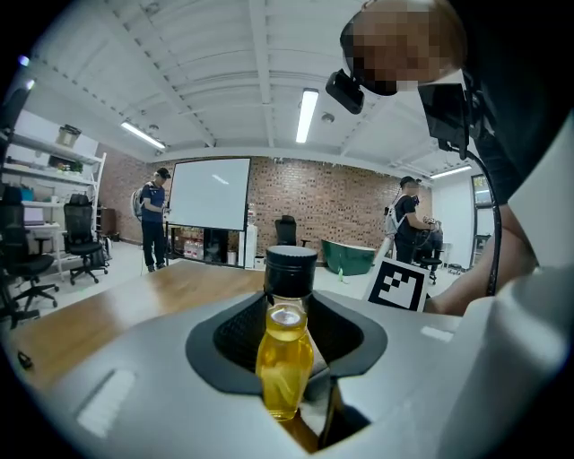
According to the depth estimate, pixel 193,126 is 2.02 meters from the camera.
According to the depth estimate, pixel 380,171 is 3.15 meters from the camera.
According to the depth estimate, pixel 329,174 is 3.07 meters from the camera.
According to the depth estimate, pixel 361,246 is 3.13 meters from the camera.
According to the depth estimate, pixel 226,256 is 2.64 meters from the camera.
